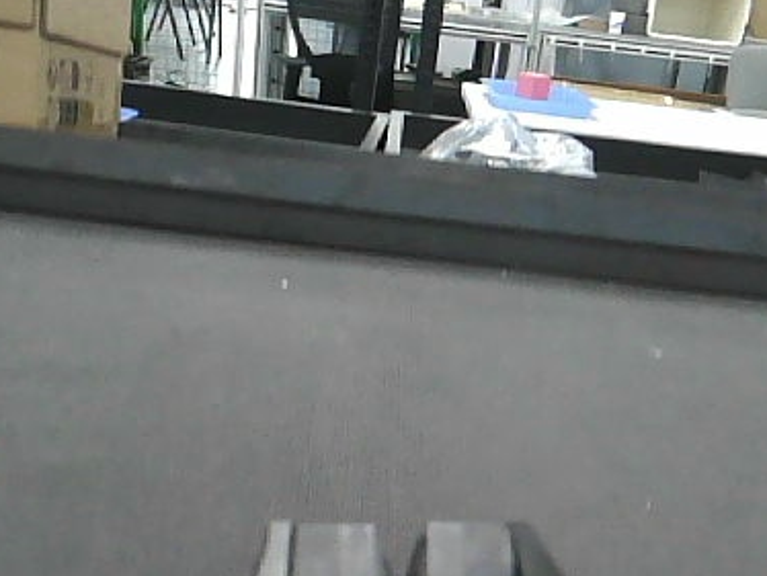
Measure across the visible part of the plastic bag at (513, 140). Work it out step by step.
Actual size ≈ 22.7 cm
Edges: (443, 134), (586, 148)
Size in pixels = √((586 − 443)² + (148 − 134)²) = 144 px
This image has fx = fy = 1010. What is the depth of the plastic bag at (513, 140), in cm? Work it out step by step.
Depth = focal length × actual size / size in pixels = 1010 × 22.7 / 144 = 159.2 cm
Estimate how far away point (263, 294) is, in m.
0.795
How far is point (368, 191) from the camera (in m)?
0.902
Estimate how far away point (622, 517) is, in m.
0.544
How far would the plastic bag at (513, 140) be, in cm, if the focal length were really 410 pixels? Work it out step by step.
Depth = focal length × actual size / size in pixels = 410 × 22.7 / 144 = 64.6 cm
